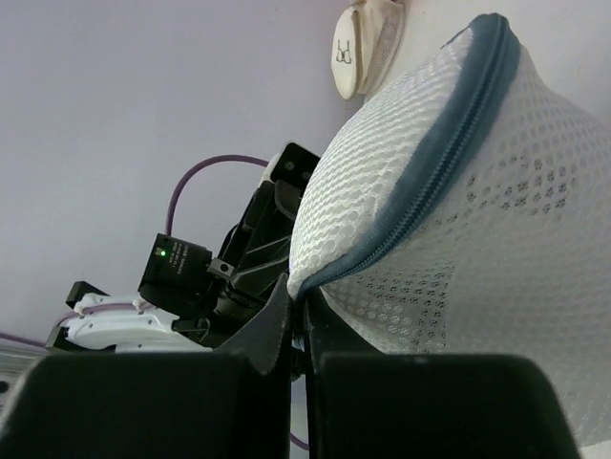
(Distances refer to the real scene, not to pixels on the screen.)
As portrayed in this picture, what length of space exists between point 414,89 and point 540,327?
0.08 metres

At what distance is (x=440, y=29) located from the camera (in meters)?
0.49

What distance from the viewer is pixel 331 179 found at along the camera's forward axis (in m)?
0.12

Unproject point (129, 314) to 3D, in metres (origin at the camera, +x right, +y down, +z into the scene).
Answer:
(-0.207, 0.099, 0.441)

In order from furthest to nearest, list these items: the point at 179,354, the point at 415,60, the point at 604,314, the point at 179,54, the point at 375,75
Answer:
the point at 179,54
the point at 375,75
the point at 415,60
the point at 604,314
the point at 179,354

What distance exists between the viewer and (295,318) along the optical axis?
0.324 ft

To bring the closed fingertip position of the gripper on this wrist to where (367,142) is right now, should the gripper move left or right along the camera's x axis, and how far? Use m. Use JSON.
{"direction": "right", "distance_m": 0.020}

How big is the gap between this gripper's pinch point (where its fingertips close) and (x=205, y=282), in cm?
20.3

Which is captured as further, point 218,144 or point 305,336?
point 218,144

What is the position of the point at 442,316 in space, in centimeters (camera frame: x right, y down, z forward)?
(4.5, 2.8, 12.0)

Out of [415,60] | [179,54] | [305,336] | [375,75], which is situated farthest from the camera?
[179,54]

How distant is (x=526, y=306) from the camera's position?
0.381 ft

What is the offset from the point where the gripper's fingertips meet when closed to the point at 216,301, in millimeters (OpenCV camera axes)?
(-81, 47, 204)

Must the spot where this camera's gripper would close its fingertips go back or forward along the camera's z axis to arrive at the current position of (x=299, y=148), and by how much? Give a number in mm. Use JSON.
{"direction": "forward", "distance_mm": 189}

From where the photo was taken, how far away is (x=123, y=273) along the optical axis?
770mm

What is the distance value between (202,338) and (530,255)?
0.34m

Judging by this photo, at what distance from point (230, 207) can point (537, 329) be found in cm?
71.8

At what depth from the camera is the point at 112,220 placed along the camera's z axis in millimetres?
751

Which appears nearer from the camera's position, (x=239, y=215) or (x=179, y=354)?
(x=179, y=354)

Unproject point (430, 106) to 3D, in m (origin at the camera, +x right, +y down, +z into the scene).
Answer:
(0.033, -0.032, 0.096)

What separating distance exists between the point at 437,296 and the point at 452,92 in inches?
2.41

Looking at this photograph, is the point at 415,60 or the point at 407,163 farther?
the point at 415,60

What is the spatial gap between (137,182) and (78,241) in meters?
0.17

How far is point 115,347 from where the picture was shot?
18.43 inches

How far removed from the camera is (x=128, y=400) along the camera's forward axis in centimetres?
3.2

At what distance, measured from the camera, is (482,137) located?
0.304 ft

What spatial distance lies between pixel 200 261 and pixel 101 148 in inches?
21.03
